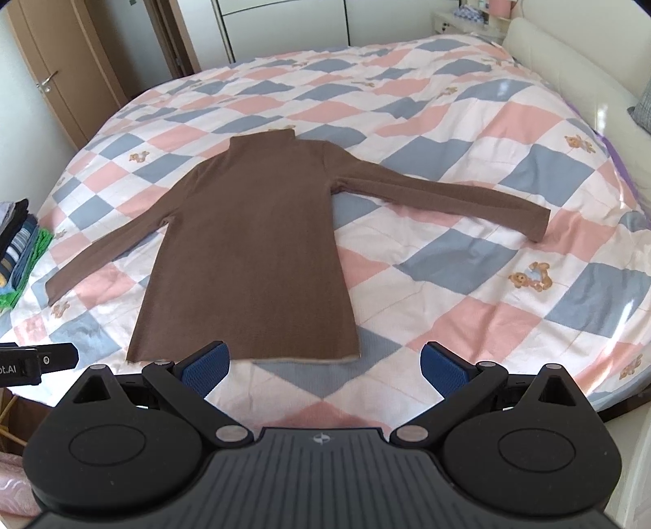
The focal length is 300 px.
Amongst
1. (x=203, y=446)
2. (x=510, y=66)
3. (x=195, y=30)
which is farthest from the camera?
(x=195, y=30)

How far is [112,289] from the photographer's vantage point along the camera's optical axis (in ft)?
1.70

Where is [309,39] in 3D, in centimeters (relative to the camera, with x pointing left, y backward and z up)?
(10.1, -170.5, 169.3)

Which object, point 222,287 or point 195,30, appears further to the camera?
point 195,30

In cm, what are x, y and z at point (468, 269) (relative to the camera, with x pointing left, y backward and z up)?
(-23.2, -44.8, 0.9)

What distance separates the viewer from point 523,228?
0.43 metres

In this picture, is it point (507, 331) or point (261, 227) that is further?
point (261, 227)

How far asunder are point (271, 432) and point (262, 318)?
1.308 ft

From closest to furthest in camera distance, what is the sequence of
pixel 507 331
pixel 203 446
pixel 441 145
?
pixel 203 446
pixel 507 331
pixel 441 145

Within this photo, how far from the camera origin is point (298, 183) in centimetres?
59.8

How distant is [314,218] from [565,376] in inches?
19.36

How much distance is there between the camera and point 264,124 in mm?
779

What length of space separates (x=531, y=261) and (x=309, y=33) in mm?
2161

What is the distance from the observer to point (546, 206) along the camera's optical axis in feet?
1.38

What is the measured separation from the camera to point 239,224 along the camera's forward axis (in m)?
0.56

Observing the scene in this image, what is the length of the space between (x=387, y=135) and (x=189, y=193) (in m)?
0.49

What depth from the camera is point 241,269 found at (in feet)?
1.64

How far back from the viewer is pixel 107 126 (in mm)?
1070

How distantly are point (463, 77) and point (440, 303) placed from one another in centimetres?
66.6

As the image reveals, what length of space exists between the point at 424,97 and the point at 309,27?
5.126 feet

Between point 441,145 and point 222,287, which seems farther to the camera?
point 441,145

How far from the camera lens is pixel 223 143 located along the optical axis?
0.74 metres

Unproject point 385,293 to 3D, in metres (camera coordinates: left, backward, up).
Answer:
(-0.094, -0.448, -0.028)
